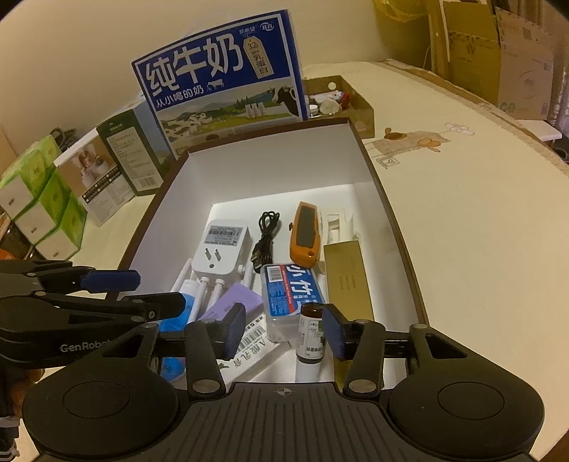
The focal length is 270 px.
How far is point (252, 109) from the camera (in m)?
0.326
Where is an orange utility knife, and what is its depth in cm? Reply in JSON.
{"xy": [305, 236], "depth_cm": 29.7}
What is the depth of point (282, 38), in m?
0.247
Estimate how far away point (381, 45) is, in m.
0.912
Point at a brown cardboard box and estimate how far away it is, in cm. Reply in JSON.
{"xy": [360, 111], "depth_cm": 45.2}
